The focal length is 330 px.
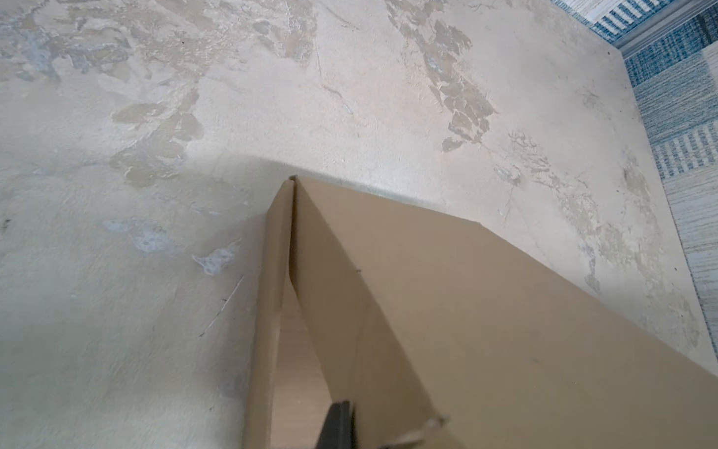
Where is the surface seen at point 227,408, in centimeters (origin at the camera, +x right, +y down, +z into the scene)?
(-7.4, 9.6, 18.2)

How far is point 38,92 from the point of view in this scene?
0.179 m

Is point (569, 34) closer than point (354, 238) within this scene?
No

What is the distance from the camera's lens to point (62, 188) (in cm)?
17.3

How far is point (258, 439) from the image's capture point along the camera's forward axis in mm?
153

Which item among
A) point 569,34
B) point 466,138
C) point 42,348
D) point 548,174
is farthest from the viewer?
point 569,34

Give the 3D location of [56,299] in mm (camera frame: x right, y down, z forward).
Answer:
(-149, 35, 159)

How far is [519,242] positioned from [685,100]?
1.886ft

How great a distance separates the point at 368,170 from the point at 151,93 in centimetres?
15.9

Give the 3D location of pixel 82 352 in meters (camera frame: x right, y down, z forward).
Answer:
(-0.136, 0.059, 0.158)

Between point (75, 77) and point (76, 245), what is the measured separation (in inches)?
3.70

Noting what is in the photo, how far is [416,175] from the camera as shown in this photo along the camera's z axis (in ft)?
1.005

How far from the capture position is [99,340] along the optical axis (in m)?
0.163

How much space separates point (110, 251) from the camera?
0.175m

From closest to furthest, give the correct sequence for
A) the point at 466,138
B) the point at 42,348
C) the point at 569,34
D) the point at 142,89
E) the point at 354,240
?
the point at 354,240
the point at 42,348
the point at 142,89
the point at 466,138
the point at 569,34

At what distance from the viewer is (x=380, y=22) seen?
0.341m

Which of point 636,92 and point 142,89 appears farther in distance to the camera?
point 636,92

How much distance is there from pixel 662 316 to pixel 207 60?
2.064 feet

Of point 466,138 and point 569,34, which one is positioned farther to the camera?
point 569,34

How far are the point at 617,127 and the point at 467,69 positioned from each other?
367 mm

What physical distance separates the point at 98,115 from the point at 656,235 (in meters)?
0.723

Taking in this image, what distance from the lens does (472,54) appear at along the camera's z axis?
0.412m

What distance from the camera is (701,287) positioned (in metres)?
0.588
